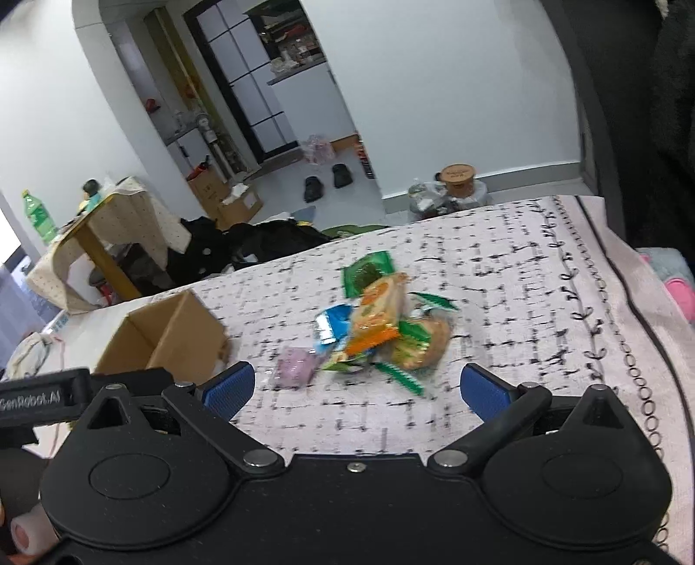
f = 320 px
<question>What is the depth value of the box at 174,335?</question>
<answer>0.31 m from the camera.</answer>
<question>What distance separates point 284,134 from the camera?</question>
<answer>About 2.95 m.</answer>
<question>does the yellow-legged table at 96,244 sit further than 2 m away from the lens</question>
<answer>no</answer>
<question>Say whether point 293,127 is located less than 1.9 m from the camera that shot this.</question>
<answer>no</answer>
<question>distance from camera to point 165,57?</question>
<answer>2.24 m, roughly.</answer>
